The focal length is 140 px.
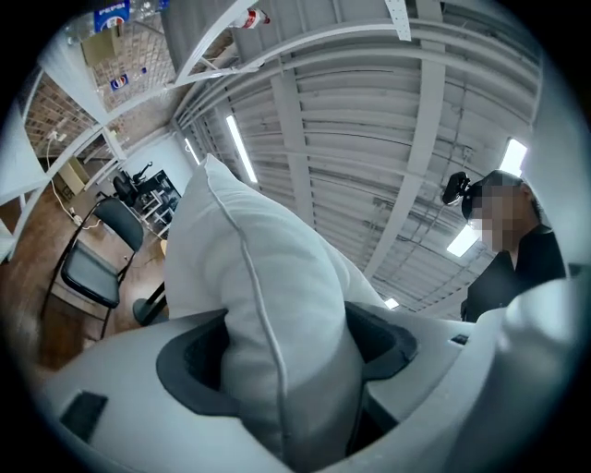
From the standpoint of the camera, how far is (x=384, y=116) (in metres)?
1.119

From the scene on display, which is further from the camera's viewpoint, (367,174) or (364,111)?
(367,174)

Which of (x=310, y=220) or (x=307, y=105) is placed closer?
(x=307, y=105)

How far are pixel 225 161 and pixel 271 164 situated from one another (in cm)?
209.2

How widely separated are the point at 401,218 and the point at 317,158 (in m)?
1.500

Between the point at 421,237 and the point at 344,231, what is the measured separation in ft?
4.561

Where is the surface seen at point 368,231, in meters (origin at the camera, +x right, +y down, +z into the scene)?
(1.282, -0.027, 2.331)

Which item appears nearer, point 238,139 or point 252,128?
point 238,139

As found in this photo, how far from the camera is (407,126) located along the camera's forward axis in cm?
102.8

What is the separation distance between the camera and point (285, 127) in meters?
1.624

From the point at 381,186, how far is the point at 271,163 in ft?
7.307

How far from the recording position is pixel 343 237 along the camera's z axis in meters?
2.908

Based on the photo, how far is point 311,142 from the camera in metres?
1.926

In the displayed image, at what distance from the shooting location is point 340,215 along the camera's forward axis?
2564 millimetres

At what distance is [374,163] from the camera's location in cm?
144.4

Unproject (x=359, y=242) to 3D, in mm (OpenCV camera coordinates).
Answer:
(1257, 192, 2660)

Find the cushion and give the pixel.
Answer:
(263, 306)

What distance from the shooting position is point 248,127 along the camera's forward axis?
2416 mm
